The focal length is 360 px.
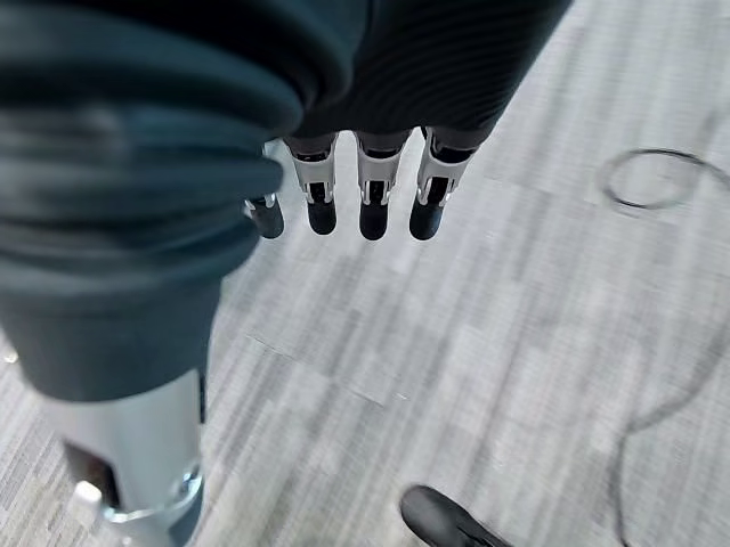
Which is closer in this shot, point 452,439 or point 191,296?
point 191,296

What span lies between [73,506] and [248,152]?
3.033 feet

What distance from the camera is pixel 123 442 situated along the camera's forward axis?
2.89 inches

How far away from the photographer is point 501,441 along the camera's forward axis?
0.567 meters

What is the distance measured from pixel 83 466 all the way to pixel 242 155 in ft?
0.239

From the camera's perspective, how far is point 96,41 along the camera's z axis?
4.3 centimetres

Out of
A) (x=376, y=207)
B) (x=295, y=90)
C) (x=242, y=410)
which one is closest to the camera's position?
(x=295, y=90)

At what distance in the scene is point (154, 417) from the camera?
7.7 centimetres

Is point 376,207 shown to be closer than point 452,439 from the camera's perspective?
Yes

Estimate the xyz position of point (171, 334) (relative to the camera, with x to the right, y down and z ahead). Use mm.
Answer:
(-36, 9, 74)

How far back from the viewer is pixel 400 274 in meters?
0.687

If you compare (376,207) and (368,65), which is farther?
(376,207)

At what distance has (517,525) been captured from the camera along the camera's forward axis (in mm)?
529

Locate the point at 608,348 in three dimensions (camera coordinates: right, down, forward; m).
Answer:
(0.414, 0.092, 0.571)

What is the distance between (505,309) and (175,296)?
0.636 meters

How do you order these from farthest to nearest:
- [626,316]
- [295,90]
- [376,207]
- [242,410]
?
1. [242,410]
2. [626,316]
3. [376,207]
4. [295,90]

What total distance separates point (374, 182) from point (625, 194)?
68.1cm

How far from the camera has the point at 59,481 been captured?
2.356 feet

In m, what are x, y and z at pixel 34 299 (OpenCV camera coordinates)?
(-0.048, 0.001, 0.055)

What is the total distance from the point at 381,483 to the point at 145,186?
2.082 ft

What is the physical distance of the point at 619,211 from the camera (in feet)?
2.068

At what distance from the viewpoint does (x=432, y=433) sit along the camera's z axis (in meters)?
0.592

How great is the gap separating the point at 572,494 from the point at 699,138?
2.144 feet
